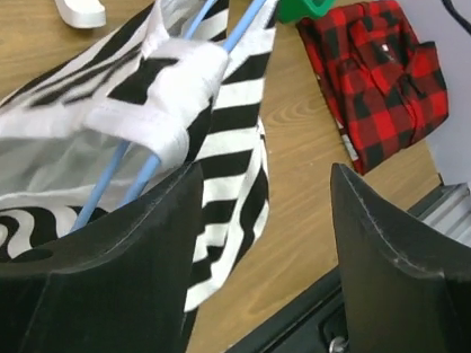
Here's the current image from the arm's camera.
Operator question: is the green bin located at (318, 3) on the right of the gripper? yes
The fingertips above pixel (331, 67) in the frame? No.
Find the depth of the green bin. It's roughly 55.9 centimeters from the lens.
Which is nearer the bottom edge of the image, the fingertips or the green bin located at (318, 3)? The fingertips are nearer the bottom of the image than the green bin located at (318, 3).
